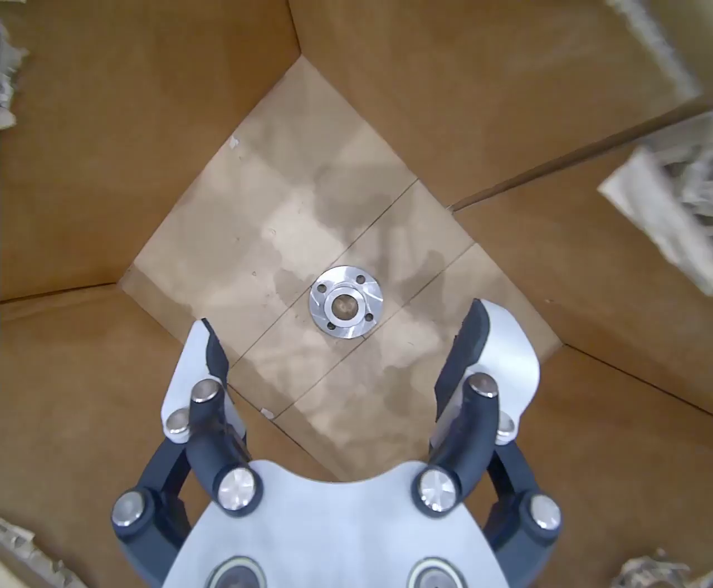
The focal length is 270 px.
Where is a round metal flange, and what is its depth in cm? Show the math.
Pixel: (345, 297)
Endpoints: (309, 302), (382, 302)
Size in the image = 382 − 309 = 73 px
True size ≈ 5.7 cm
Distance = focal length × true size ÷ size in the image = 270 × 5.7 ÷ 73 = 21.1 cm
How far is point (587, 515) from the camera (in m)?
0.129
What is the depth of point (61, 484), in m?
0.105
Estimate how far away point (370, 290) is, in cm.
20.5
